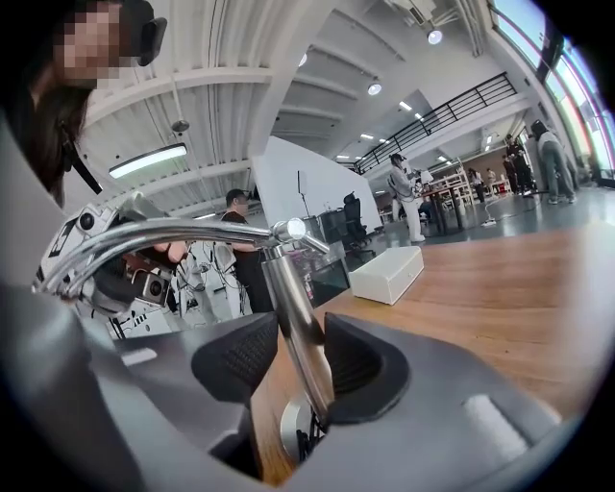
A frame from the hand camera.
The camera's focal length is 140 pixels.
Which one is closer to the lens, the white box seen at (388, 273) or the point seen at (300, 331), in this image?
point seen at (300, 331)

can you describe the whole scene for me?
it's a fisheye view from a gripper inside a big, bright room with a white ceiling and a railed upper level. people are standing around in the background, and one person is close to the camera at the upper left with their face blurred out.

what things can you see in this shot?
there's a shiny metal pole with curved tubes, a white box, a wooden tabletop, an office chair, ceiling lights and several people.

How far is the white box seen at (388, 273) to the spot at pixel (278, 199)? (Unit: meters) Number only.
2.45

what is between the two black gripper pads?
a shiny metal pole is between the two black pads.

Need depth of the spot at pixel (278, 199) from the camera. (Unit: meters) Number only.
2.54

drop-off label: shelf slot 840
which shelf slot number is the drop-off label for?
the label is for shelf slot 840.

